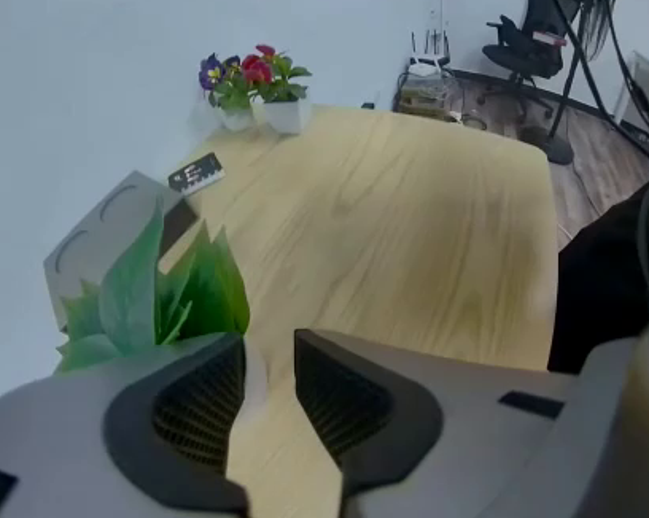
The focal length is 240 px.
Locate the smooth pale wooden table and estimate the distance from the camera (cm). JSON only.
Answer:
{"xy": [423, 226], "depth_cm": 29.6}

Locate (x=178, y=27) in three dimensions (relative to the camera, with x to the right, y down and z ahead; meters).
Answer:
(-0.248, -0.428, 0.262)

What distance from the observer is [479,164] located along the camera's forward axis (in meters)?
0.336

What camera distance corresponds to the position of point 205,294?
0.098 m

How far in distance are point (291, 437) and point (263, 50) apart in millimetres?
513

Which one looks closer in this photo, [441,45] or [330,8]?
[330,8]

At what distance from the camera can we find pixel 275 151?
39.3 centimetres

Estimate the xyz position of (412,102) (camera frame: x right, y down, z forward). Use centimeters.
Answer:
(65.7, -103.6, 144.6)

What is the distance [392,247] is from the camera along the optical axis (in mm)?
287

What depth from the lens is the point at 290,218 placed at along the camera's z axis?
0.319 meters

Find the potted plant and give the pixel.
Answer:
(156, 289)

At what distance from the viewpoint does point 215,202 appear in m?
0.345

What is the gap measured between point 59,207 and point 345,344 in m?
0.472

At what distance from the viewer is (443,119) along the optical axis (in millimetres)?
1445

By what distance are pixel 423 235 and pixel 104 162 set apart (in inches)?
20.14

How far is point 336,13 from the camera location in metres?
0.620

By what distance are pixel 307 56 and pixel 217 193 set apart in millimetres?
601

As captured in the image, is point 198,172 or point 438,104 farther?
point 438,104

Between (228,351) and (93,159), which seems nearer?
(228,351)
